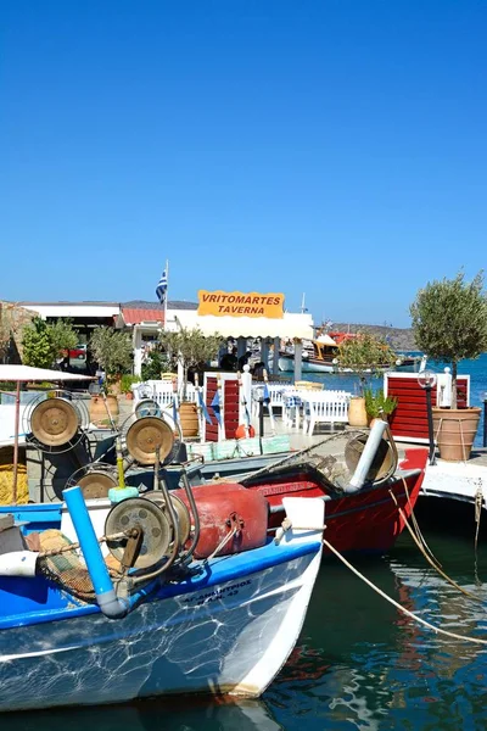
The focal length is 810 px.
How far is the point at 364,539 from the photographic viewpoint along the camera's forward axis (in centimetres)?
1236

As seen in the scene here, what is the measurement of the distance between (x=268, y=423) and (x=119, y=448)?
8.56m

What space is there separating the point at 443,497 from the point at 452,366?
4.02m

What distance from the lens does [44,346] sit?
28516 mm

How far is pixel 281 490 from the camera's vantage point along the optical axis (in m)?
11.3

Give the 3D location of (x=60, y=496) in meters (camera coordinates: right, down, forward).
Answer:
(-2.69, 1.92, 11.92)

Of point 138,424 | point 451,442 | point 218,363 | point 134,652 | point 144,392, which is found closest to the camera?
point 134,652

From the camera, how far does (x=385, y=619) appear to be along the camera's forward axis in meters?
10.3

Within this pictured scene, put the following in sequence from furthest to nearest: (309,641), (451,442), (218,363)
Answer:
(218,363) > (451,442) > (309,641)

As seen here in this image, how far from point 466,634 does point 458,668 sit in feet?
3.29

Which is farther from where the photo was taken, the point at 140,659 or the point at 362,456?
the point at 362,456

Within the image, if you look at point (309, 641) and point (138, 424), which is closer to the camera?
point (309, 641)

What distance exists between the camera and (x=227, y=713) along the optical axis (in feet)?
25.6

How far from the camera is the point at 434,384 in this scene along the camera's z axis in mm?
16109

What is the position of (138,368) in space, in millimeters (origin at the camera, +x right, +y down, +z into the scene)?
(-3792, 110, 29234)

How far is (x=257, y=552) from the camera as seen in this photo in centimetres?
784

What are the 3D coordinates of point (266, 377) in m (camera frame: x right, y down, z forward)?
(0.63, 0.32, 22.81)

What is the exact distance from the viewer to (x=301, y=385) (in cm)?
2133

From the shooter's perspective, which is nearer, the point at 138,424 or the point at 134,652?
the point at 134,652

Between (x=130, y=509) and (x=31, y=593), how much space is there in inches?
46.5

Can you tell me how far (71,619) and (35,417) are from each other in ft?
15.9

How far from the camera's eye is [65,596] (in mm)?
7289

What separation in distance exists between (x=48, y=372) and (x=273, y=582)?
4.79 metres
